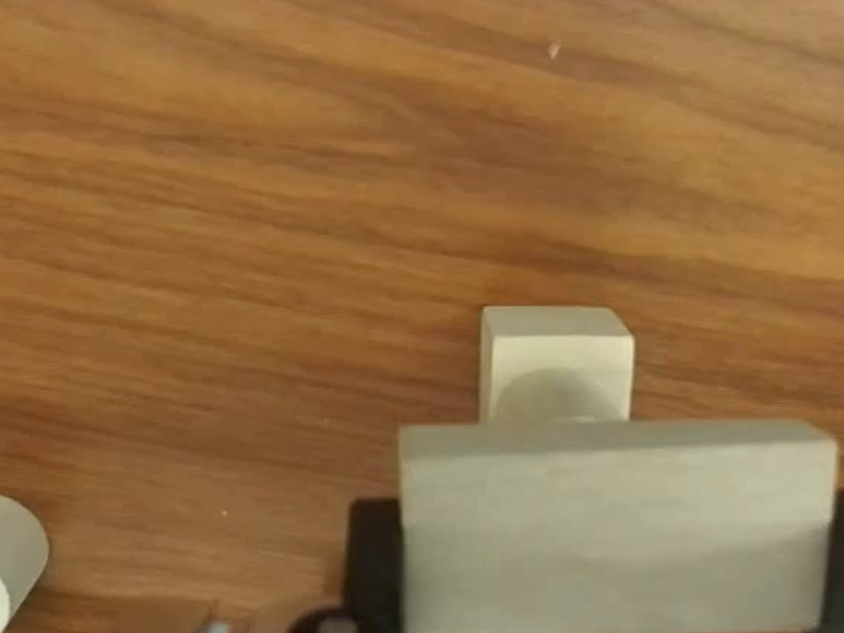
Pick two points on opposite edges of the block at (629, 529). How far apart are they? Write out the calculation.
Physical size ≈ 6.0 cm
Opposite edges: (401, 529), (831, 529)
Size in the image = 831 − 401 = 430 px
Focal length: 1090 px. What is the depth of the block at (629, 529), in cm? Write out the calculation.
Distance = focal length × physical size / size in the image = 1090 × 6.0 / 430 = 15.2 cm
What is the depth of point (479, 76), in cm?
24.4
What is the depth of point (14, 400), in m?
0.272
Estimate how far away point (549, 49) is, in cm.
24.2
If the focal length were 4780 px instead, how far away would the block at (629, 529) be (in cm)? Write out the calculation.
Distance = focal length × physical size / size in the image = 4780 × 6.0 / 430 = 66.7 cm
